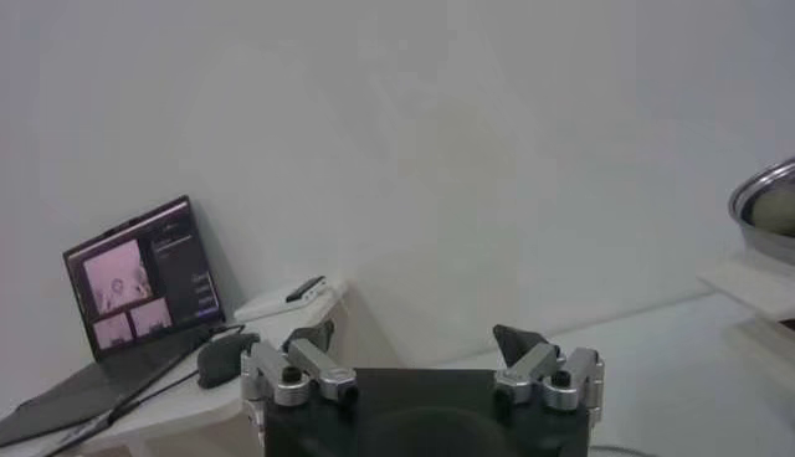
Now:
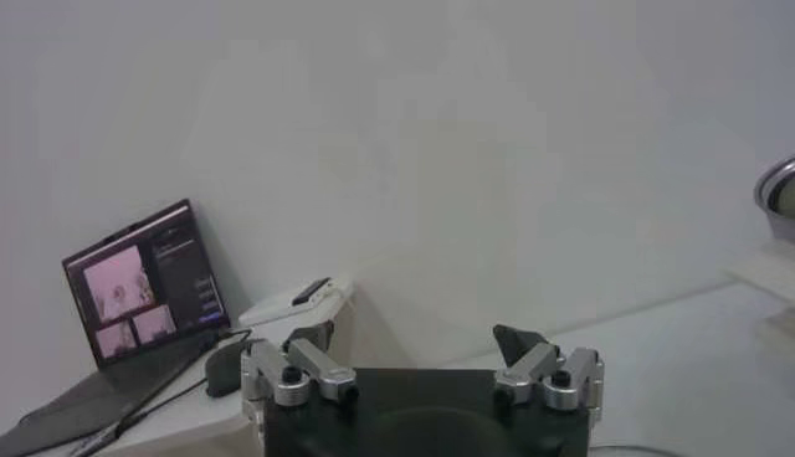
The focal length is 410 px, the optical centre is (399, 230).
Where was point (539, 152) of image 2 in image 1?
[531, 158]
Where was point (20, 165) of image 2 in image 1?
[25, 158]
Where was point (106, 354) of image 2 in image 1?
[102, 346]
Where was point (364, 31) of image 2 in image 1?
[363, 36]
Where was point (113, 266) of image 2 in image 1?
[112, 259]
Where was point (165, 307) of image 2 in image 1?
[162, 301]
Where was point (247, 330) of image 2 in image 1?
[241, 325]
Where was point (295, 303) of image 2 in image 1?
[288, 300]
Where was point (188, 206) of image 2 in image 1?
[187, 202]
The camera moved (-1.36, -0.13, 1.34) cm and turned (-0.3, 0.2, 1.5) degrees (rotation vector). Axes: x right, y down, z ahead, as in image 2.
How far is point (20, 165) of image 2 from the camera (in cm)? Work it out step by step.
In image 1: (25, 158)
Lens distortion: small
With the camera's turn undone = (25, 158) rotated by (0.3, -0.2, -1.5) degrees = (20, 165)
Disparity in x = 20 − 20 = 0 px, too small to triangulate
Estimated depth ≈ 83.9 cm
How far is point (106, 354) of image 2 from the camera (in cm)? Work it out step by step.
In image 1: (102, 346)
Lens distortion: small
With the camera's turn undone = (102, 346) rotated by (0.3, -0.2, -1.5) degrees = (103, 352)
Disparity in x = 103 − 106 = -3 px, too small to triangulate
Estimated depth ≈ 86.3 cm
